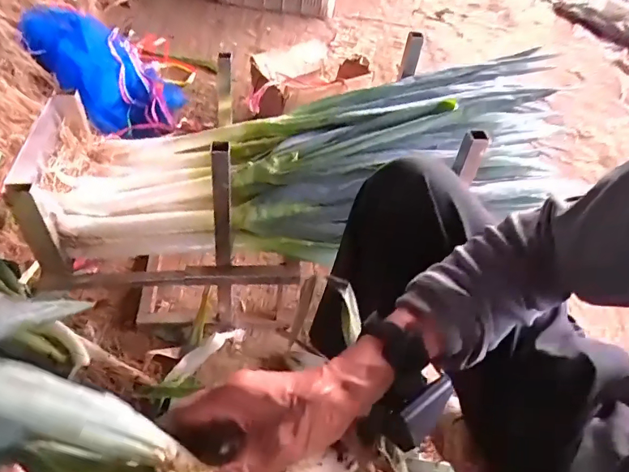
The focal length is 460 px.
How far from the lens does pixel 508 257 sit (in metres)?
0.392

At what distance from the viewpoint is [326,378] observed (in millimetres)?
345

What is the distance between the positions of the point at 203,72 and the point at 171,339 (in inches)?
37.04

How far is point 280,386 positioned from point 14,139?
1.084 metres

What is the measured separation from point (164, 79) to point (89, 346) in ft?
3.114

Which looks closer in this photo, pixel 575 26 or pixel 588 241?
pixel 588 241

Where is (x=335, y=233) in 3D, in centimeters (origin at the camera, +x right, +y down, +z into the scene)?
(3.2, -0.5, 73.0)

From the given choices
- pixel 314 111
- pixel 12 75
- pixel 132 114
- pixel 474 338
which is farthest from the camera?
pixel 132 114

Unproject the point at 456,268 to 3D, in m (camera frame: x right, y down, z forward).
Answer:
(0.124, 0.029, 0.408)

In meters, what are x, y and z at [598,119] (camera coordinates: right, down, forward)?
(0.887, -0.364, 1.473)

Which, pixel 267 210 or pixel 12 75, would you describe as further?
pixel 12 75

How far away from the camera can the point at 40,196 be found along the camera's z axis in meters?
0.668

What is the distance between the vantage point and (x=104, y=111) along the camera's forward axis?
119.9 centimetres

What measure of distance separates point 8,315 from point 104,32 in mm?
1234

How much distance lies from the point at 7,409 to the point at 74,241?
0.522 m

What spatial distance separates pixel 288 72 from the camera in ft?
4.617

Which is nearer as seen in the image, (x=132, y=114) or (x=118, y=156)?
(x=118, y=156)

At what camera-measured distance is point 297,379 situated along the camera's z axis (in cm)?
33.8

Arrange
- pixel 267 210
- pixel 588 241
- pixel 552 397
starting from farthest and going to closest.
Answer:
1. pixel 267 210
2. pixel 552 397
3. pixel 588 241

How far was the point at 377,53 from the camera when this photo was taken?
164.8cm

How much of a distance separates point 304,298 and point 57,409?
0.293m

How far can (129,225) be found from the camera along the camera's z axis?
0.733 m

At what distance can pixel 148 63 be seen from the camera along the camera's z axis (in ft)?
4.664
